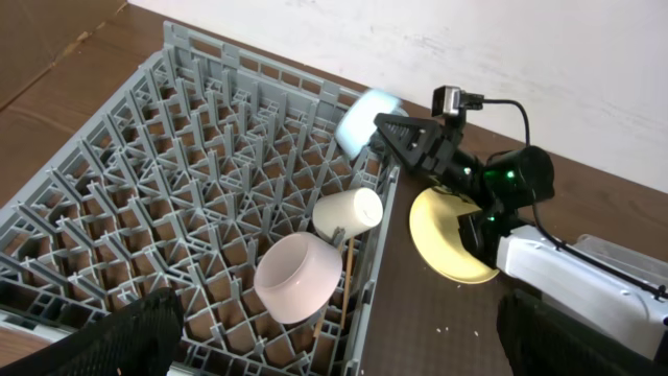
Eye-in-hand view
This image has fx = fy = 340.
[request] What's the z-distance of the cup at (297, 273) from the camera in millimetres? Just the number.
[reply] 395
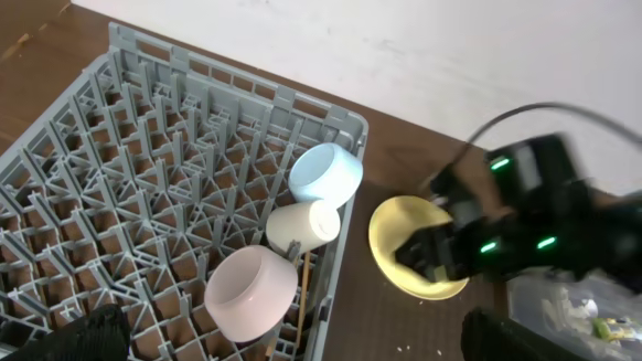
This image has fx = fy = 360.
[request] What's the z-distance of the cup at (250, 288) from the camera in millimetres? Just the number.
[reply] 396
